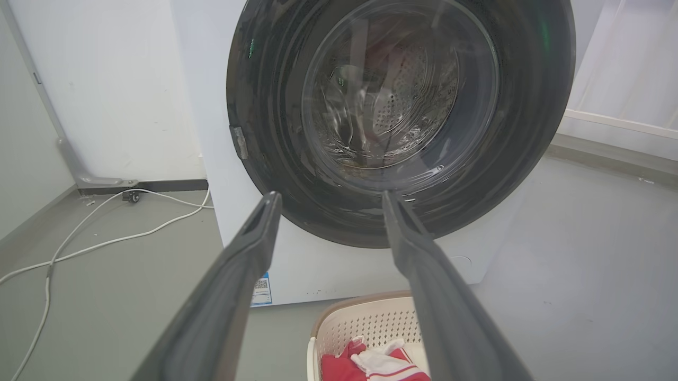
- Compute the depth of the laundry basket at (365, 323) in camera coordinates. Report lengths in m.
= 0.511
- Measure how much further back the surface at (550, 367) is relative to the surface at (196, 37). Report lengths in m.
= 0.179
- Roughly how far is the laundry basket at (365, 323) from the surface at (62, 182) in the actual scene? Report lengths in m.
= 1.188
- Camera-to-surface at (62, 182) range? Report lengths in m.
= 0.915
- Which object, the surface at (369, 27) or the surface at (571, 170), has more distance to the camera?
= surface at (571, 170)
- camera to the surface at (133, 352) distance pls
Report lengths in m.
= 0.536
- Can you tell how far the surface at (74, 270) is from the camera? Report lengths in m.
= 0.725
